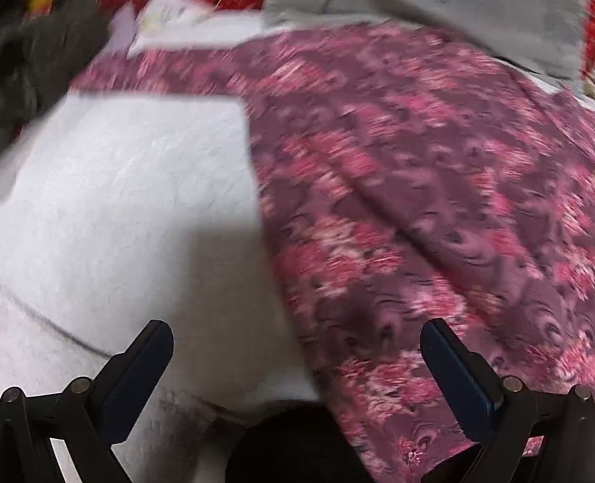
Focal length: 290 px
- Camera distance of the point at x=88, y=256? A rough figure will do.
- about 19 cm
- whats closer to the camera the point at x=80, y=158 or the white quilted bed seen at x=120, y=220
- the white quilted bed seen at x=120, y=220
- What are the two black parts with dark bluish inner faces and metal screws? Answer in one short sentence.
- They are the fingers of your gripper.
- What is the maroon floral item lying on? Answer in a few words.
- On a white padded surface
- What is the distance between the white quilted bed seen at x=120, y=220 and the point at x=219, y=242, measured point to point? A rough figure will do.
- about 9 cm
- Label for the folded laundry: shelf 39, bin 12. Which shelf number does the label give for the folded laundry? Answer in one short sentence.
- The label gives shelf 39.
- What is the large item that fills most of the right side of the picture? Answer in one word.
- Cloth
